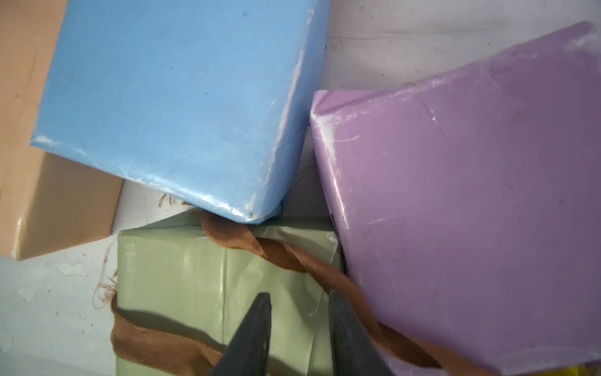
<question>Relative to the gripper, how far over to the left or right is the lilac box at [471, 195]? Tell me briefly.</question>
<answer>About 7.7 cm to the right, I think.</answer>
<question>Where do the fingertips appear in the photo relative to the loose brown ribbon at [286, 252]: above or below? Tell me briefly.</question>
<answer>In the photo, the fingertips are below the loose brown ribbon at [286, 252].</answer>
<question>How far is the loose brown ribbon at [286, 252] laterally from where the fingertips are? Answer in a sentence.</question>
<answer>That's 0.6 cm to the left.</answer>
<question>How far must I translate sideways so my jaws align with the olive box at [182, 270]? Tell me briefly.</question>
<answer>6.3 cm to the left, more or less.</answer>
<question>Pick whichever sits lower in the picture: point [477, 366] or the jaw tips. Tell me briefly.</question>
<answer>Point [477, 366] is lower in the picture.</answer>
